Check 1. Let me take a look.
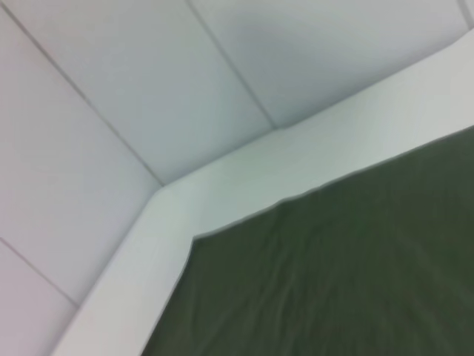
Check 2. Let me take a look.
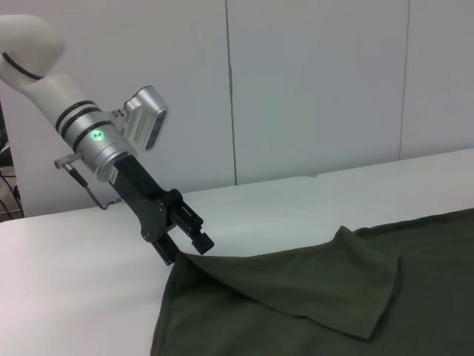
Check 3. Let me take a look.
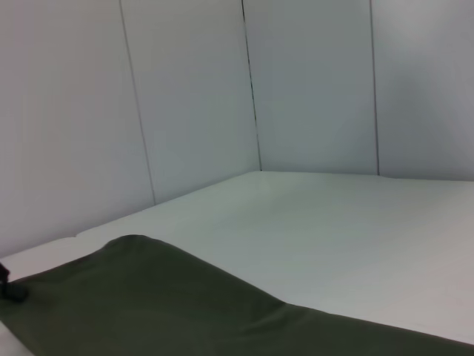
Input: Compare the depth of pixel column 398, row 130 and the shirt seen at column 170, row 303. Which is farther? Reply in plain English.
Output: Of pixel column 398, row 130 and the shirt seen at column 170, row 303, the more distant from the viewpoint is pixel column 398, row 130.
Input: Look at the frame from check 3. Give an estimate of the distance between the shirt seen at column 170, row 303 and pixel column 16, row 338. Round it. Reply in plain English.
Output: The vector from the shirt seen at column 170, row 303 to pixel column 16, row 338 has a length of 18cm.
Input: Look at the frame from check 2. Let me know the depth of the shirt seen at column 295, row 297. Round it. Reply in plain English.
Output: The z-distance from the camera to the shirt seen at column 295, row 297 is 49cm.
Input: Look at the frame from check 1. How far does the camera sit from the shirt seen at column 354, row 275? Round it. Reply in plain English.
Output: The picture puts the shirt seen at column 354, row 275 at a depth of 48cm.
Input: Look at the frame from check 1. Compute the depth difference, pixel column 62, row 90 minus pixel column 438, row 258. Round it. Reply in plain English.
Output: Pixel column 62, row 90 sits deeper in the scene than pixel column 438, row 258, by 63cm.
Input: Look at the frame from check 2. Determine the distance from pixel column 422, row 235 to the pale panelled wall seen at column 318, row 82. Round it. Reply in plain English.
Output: The real-world distance between pixel column 422, row 235 and the pale panelled wall seen at column 318, row 82 is approximately 41cm.
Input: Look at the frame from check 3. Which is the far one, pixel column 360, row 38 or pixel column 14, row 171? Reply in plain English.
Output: Of pixel column 360, row 38 and pixel column 14, row 171, the camera is farther from pixel column 360, row 38.
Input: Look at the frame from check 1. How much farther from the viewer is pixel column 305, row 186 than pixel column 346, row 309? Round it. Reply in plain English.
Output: Along the optical axis, pixel column 305, row 186 is offset behind pixel column 346, row 309 by 24cm.
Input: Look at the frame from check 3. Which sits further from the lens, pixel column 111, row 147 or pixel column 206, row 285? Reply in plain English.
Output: Checking pixel column 206, row 285 against pixel column 111, row 147, the farther from the camera turns out to be pixel column 111, row 147.
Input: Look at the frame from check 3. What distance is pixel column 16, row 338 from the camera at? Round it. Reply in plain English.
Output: Pixel column 16, row 338 appears at a camera distance of 52cm.
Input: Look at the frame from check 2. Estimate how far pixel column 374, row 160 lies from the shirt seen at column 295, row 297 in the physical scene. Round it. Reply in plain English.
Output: From the shirt seen at column 295, row 297 to pixel column 374, row 160 it is 60cm.
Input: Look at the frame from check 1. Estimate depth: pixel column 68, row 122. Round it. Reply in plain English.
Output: From where the picture was taken, pixel column 68, row 122 is about 105cm away.
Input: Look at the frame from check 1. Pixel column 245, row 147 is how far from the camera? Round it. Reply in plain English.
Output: The camera is separated from pixel column 245, row 147 by 100cm.
